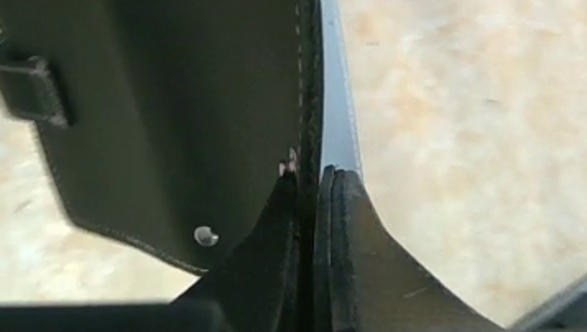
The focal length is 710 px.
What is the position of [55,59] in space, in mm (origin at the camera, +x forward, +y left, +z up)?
(179, 60, 27)

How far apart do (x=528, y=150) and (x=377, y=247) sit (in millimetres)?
604

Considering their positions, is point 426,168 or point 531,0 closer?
point 426,168

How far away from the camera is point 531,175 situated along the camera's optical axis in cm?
67.3

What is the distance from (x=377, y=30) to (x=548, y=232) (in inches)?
11.59

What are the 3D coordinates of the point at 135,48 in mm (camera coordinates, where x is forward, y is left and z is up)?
(163, 36, 27)

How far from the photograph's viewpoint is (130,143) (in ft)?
0.585

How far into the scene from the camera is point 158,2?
0.151 metres

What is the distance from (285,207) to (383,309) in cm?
4.4

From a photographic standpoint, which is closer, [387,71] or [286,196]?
[286,196]

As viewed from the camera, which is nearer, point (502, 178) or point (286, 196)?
point (286, 196)

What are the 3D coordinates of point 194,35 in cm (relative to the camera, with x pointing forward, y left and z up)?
(14.6, 2.0, 2.7)

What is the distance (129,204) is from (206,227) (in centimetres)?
2.7

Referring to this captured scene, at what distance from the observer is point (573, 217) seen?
726 mm

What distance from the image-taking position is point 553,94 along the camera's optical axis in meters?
0.711

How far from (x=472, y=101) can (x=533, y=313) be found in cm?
20.9

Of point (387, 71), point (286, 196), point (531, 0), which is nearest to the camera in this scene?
point (286, 196)

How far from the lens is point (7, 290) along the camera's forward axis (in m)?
0.351

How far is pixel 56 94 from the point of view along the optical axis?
7.17 inches

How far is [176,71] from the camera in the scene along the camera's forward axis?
0.156 meters

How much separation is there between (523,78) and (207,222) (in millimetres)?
563

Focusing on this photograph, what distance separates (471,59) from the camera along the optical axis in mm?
616

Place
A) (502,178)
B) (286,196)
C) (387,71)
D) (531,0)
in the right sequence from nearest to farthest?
1. (286,196)
2. (387,71)
3. (502,178)
4. (531,0)
